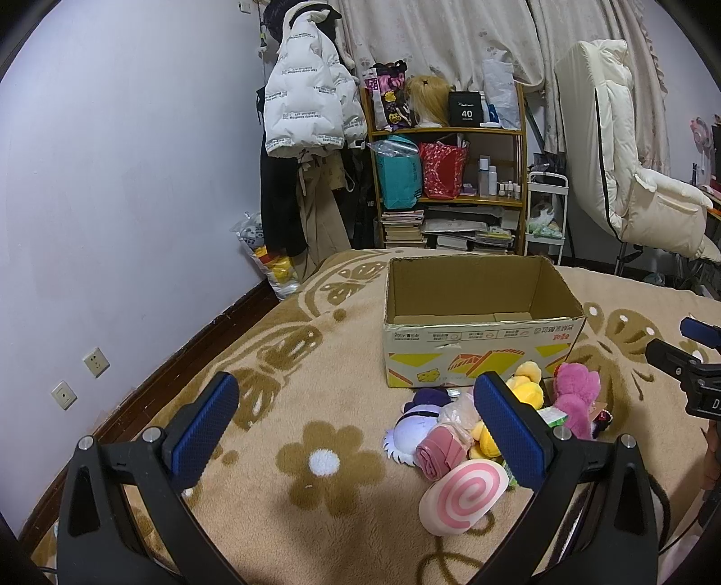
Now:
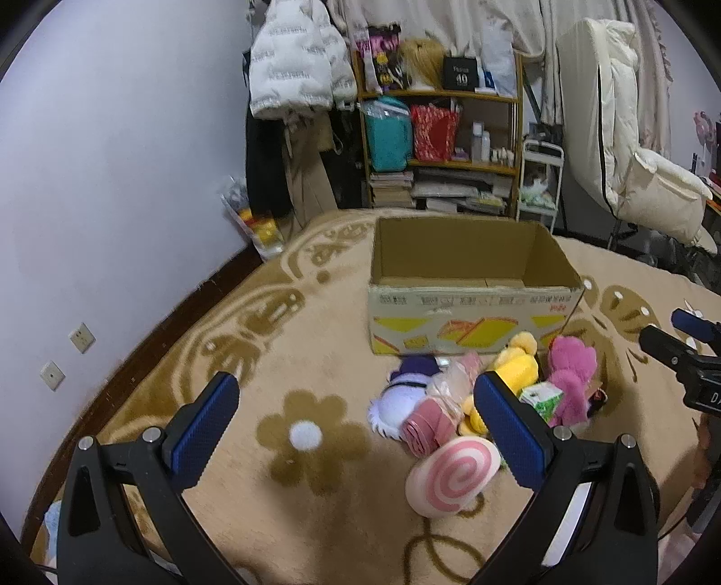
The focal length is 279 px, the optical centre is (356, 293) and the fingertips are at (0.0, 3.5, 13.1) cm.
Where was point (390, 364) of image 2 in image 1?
[404, 396]
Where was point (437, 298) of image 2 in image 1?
[447, 334]
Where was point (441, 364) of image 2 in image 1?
[452, 395]
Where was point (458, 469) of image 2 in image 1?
[468, 489]
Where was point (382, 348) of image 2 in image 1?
[396, 382]
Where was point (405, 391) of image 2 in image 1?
[418, 420]
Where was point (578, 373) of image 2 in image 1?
[581, 397]
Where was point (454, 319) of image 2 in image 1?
[463, 353]
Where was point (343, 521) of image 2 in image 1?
[358, 541]
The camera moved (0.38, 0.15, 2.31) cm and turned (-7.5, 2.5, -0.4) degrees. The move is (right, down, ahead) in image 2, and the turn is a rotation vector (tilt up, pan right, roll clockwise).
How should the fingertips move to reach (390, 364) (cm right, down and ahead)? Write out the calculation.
In image 1: (404, 396)
Lens distortion: small
Without the rotation = (404, 396) rotated by (7.5, -2.5, 0.4) degrees = (389, 356)
Disparity in y = 356 - 364 = -8 px, too small to triangulate
Depth ≈ 32.1 cm
Right of the camera ≈ 4.0 cm
Down from the camera ≈ 8.4 cm
Offset = (right, down, depth) - fingertips = (4.0, 8.4, 32.1) - (0.0, 3.5, 13.1) = (4.0, 4.9, 19.0) cm
Between the fingers? no
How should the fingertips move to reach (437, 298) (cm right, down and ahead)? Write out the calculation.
In image 1: (447, 334)
Lens distortion: small
Without the rotation = (447, 334) rotated by (7.5, -2.5, 0.4) degrees = (433, 297)
Disparity in x = 433 - 437 = -4 px, too small to triangulate
Depth ≈ 25.5 cm
Right of the camera ≈ 7.6 cm
Down from the camera ≈ 0.5 cm
Offset = (right, down, depth) - fingertips = (7.6, 0.5, 25.5) - (0.0, 3.5, 13.1) = (7.6, -3.0, 12.4) cm
Between the fingers? no
